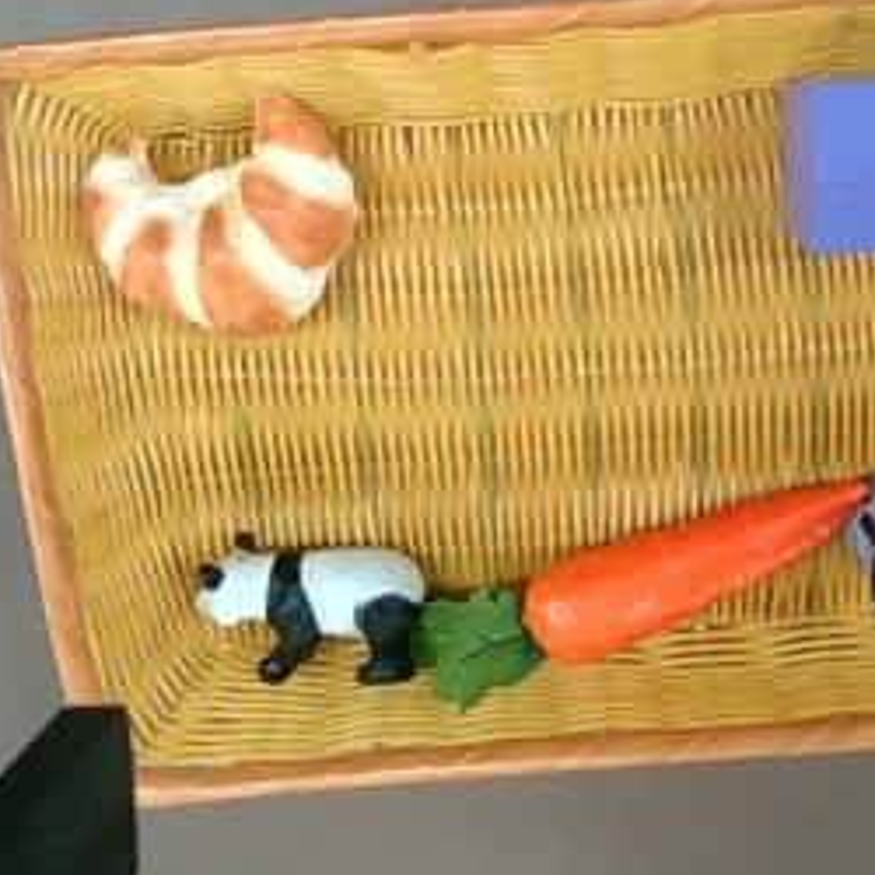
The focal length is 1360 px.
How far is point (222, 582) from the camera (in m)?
0.528
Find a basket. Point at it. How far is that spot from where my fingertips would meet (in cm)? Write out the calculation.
Where the fingertips would meet: pixel (531, 793), depth ≈ 16.4 cm
Basket: pixel (572, 344), depth ≈ 54.7 cm
Forward = object depth − fingertip depth = 54.7 − 16.4 = 38.3 cm
Right of the fingertips ≈ -0.8 cm
Down from the fingertips ≈ -3.7 cm
Distance = √(forward² + right² + down²) = √(38.3² + (-0.8)² + (-3.7)²) = 38.5 cm
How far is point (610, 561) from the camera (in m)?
0.534
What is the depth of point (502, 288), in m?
0.544
